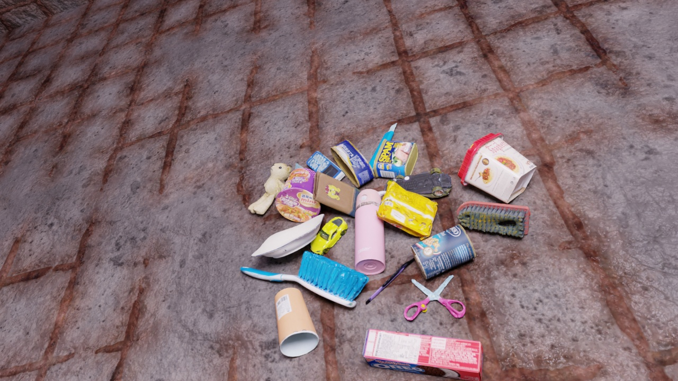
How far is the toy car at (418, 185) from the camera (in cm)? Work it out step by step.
Edges: (399, 185), (449, 175)
True size ≈ 11.8 cm
Size in the image = √((449 - 399)² + (185 - 175)²) = 51 px
Focal length ≈ 490 px
Distance from the camera = focal length · true size / size in the image = 490 · 11.8 / 51 = 113.4 cm
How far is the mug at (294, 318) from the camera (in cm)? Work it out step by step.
Edges: (279, 291), (304, 354)
True size ≈ 13.9 cm
Size in the image = √((304 - 279)² + (354 - 291)²) = 68 px
Distance from the camera = focal length · true size / size in the image = 490 · 13.9 / 68 = 100.2 cm
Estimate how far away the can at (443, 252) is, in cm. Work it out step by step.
Edges: (417, 263), (470, 239)
True size ≈ 11.8 cm
Size in the image = √((470 - 417)² + (263 - 239)²) = 58 px
Distance from the camera = focal length · true size / size in the image = 490 · 11.8 / 58 = 99.7 cm
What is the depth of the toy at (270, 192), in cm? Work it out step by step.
Edges: (285, 163), (256, 214)
True size ≈ 15.1 cm
Size in the image = √((285 - 256)² + (214 - 163)²) = 59 px
Distance from the camera = focal length · true size / size in the image = 490 · 15.1 / 59 = 125.4 cm
